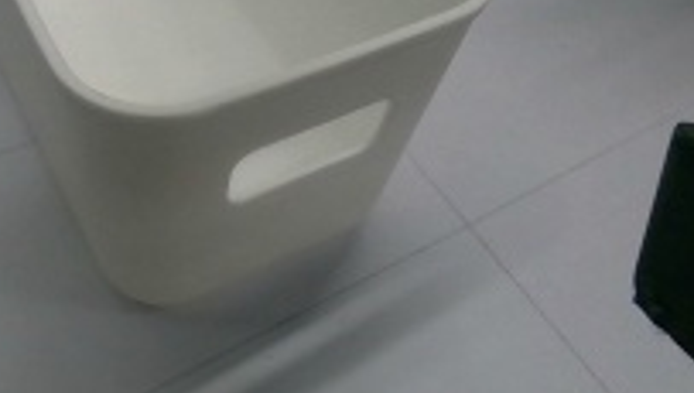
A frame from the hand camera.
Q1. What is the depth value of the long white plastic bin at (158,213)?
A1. ~15.5 cm

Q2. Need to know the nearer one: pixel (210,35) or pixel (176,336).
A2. pixel (176,336)

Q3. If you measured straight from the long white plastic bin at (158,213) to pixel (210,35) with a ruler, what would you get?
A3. ~12.7 cm

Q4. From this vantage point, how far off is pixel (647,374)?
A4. ~22.4 cm

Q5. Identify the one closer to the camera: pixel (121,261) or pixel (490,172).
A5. pixel (121,261)

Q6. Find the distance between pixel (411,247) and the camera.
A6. ~23.3 cm

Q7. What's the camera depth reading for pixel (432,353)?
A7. ~21.5 cm

